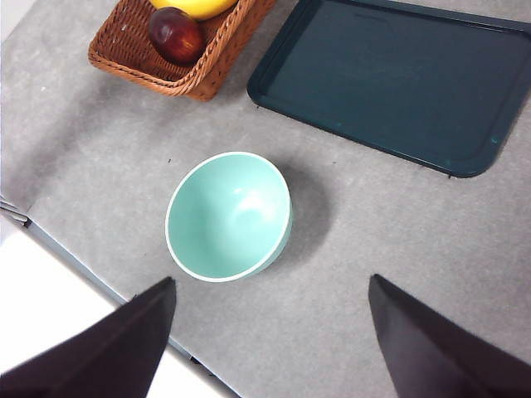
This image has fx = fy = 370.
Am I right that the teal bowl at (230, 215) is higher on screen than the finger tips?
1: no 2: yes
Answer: 2
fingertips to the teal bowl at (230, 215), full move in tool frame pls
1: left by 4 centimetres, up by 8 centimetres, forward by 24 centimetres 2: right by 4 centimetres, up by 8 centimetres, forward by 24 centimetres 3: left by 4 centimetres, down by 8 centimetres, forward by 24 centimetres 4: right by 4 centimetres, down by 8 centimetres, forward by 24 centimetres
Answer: 3
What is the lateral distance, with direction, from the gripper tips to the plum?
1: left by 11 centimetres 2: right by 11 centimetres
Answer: 1
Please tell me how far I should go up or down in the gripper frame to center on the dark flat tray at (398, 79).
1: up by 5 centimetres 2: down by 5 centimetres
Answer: 1
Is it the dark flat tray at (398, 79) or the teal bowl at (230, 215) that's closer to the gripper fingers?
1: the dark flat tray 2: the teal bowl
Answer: 2
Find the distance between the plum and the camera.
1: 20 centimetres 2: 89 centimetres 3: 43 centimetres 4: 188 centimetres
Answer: 3
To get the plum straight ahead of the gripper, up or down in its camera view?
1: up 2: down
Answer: 1
